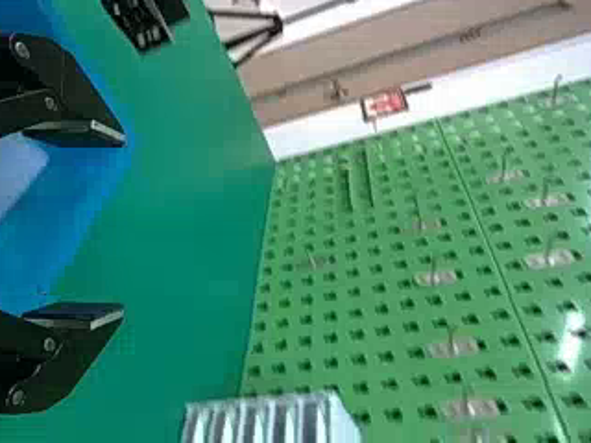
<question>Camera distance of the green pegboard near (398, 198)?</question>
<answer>Depth: 96.4 centimetres.</answer>
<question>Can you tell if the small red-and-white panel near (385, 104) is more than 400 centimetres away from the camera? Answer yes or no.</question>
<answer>no</answer>
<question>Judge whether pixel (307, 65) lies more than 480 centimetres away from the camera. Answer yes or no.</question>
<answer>no</answer>
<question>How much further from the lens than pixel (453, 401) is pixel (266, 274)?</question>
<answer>I'd say 32.7 centimetres.</answer>
